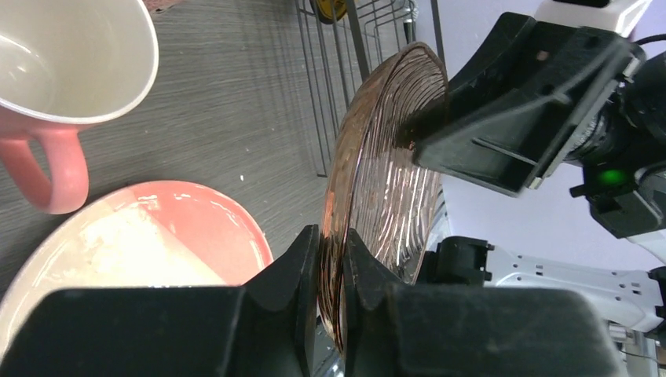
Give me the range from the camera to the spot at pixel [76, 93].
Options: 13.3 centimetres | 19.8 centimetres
19.8 centimetres
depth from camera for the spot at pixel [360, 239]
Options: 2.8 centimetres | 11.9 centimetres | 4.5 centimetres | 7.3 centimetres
11.9 centimetres
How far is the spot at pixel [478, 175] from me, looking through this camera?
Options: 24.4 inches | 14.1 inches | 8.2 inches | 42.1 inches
8.2 inches
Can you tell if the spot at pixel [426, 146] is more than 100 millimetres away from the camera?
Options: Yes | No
Yes
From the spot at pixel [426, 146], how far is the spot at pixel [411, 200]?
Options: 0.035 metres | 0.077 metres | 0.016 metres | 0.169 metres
0.035 metres
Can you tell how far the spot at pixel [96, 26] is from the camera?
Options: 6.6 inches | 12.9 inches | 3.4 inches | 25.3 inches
6.6 inches
